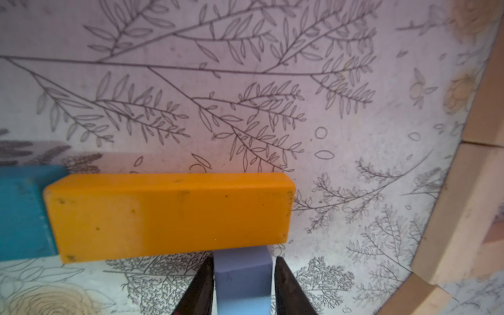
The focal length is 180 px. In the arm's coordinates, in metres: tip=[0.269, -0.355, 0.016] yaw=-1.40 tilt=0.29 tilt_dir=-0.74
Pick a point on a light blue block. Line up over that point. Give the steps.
Light blue block: pixel (242, 283)
Going straight down, the gripper lands at: (245, 263)
Gap right in the picture ≈ -0.005 m
Gap up in the picture ≈ 0.003 m
Picture right, in the arm's axes = (cos(yaw), sin(yaw)) = (cos(-1.40), sin(-1.40)) = (0.170, -0.985)
Picture up, in the arm's axes = (-sin(yaw), cos(yaw)) = (0.985, 0.170)
Move = gap right × picture right + gap up × picture up = -0.005 × (0.170, -0.985) + 0.003 × (0.985, 0.170) = (0.002, 0.005) m
Goal = tip + move = (0.269, -0.355) + (0.002, 0.005) = (0.271, -0.350) m
Distance to move = √(0.002² + 0.005²) = 0.005 m
Lined up already (within 0.02 m)? 0.005 < 0.02, so yes
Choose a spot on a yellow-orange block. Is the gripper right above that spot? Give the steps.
Yellow-orange block: pixel (169, 215)
Going straight down, the gripper lands at: (245, 263)
Gap right in the picture ≈ -0.032 m
Gap up in the picture ≈ 0.039 m
Picture right, in the arm's axes = (cos(yaw), sin(yaw)) = (cos(-1.40), sin(-1.40)) = (0.170, -0.985)
Picture up, in the arm's axes = (-sin(yaw), cos(yaw)) = (0.985, 0.170)
Move = gap right × picture right + gap up × picture up = -0.032 × (0.170, -0.985) + 0.039 × (0.985, 0.170) = (0.033, 0.038) m
Goal = tip + move = (0.269, -0.355) + (0.033, 0.038) = (0.302, -0.317) m
Distance to move = √(0.033² + 0.038²) = 0.050 m
Lined up (within 0.02 m)? 0.050 ≥ 0.02, so no
